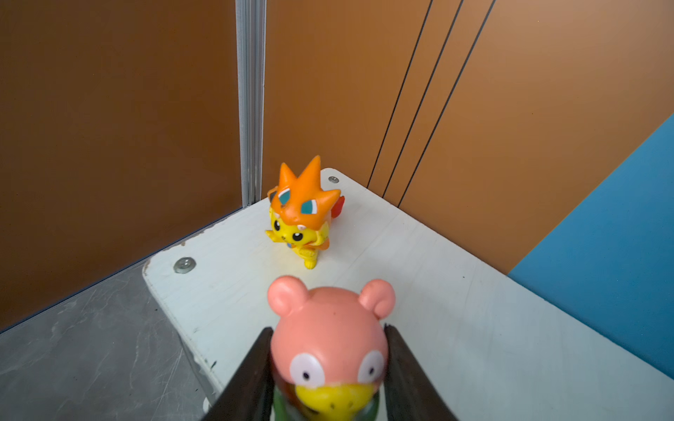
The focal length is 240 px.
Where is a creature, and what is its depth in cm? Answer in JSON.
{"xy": [328, 339], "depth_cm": 6.8}
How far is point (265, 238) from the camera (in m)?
0.18
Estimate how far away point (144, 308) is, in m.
0.45
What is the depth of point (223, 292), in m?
0.14
